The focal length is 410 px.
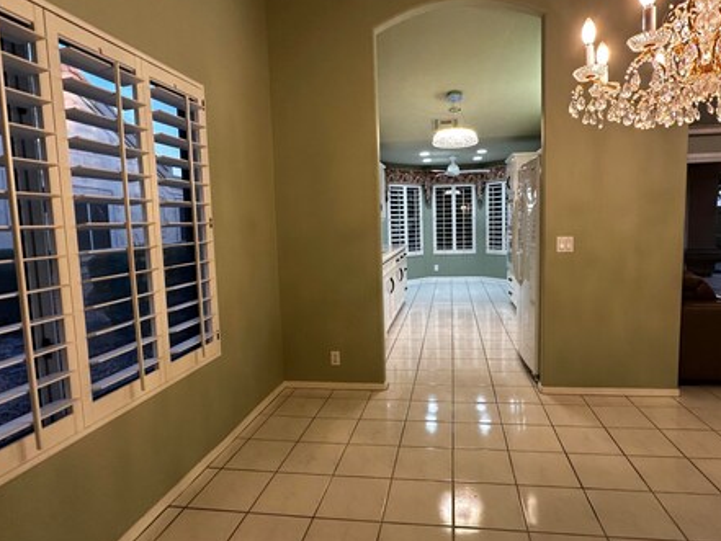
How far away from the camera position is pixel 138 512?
6.22 feet

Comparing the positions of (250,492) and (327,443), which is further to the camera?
(327,443)

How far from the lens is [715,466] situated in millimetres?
1995

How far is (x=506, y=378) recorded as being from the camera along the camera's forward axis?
3.37m

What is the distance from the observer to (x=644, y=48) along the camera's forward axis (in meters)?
1.68

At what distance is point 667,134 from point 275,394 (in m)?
3.37

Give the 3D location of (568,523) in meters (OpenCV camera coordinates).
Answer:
(0.91, 1.09, 1.71)

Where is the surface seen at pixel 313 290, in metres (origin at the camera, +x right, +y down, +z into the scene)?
(-0.35, 0.15, 3.25)

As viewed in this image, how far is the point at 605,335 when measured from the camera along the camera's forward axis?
285 centimetres

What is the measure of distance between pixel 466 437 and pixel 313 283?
157 cm

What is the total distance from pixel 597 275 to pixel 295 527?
8.10 feet

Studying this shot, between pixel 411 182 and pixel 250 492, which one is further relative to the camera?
pixel 411 182

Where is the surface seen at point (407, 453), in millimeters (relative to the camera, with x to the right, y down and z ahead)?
(286, 1044, 2343)

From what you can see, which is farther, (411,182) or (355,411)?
(411,182)

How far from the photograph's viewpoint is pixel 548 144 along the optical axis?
9.08ft

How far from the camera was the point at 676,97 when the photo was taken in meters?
1.85

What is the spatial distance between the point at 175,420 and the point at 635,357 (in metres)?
3.00

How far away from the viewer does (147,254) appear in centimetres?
193

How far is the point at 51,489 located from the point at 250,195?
187 cm

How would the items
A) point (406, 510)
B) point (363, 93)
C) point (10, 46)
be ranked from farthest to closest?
1. point (363, 93)
2. point (406, 510)
3. point (10, 46)

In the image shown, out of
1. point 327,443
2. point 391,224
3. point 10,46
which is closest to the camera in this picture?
point 10,46

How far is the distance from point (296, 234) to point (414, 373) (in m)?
1.59

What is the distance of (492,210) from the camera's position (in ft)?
28.6
